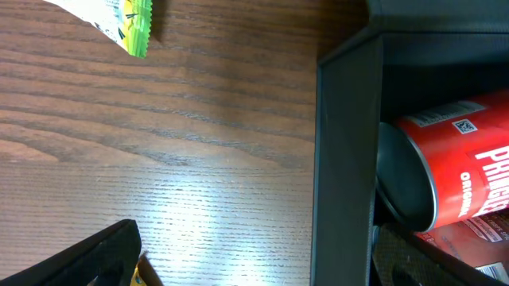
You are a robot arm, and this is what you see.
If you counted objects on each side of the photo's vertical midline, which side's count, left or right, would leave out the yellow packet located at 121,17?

right

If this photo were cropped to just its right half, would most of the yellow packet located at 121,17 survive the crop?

no

